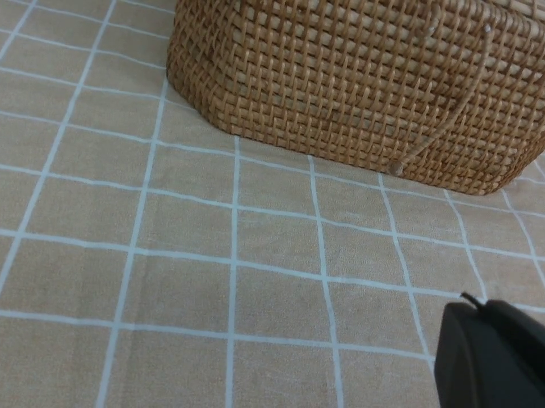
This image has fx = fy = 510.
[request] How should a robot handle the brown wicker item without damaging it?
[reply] Grip it gently so the woven strands don't get crushed or snapped.
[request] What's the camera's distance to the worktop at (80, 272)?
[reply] roughly 9 inches
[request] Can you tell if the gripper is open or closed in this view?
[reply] No, too little of it is visible
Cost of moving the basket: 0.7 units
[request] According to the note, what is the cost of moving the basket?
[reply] 0.7 units
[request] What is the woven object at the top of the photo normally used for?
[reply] Holding or storing things
